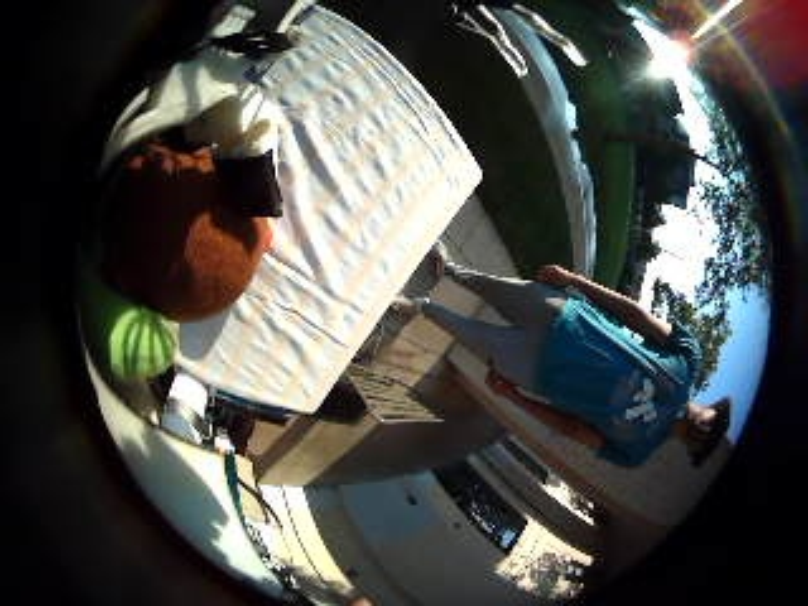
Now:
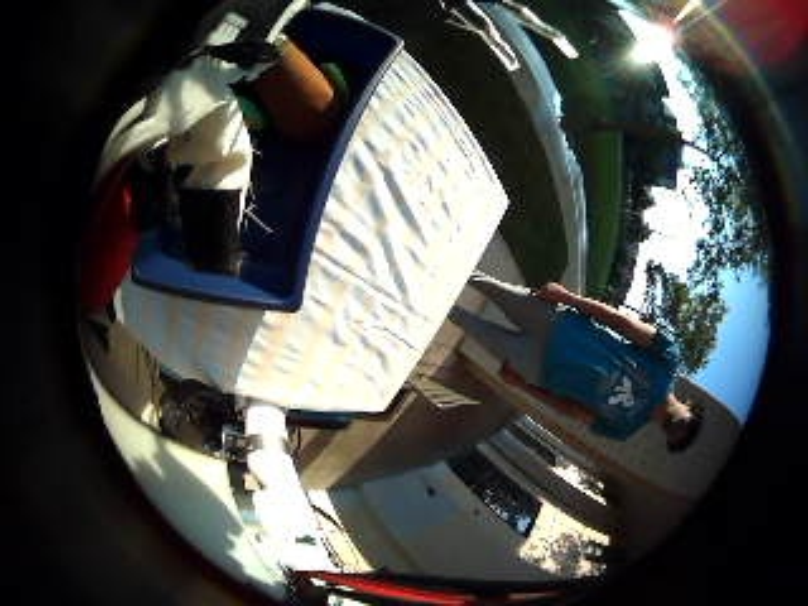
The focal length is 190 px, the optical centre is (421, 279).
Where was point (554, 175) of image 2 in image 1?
[560, 177]
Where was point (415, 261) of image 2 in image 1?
[331, 230]
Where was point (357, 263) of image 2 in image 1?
hidden
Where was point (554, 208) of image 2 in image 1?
[559, 214]
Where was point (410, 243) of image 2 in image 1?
[323, 207]
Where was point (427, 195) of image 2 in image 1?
[351, 150]
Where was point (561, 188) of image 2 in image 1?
[568, 189]
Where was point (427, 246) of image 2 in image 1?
[350, 212]
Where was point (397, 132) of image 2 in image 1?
[317, 86]
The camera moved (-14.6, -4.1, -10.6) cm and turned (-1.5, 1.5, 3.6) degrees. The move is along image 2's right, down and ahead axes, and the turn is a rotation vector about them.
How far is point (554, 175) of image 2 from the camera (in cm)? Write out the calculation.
In image 1: (560, 177)
Lens distortion: too large to triangulate
Depth: about 209.1 cm
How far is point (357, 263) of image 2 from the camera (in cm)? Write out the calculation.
In image 1: hidden, so can't triangulate
Depth: about 31.8 cm
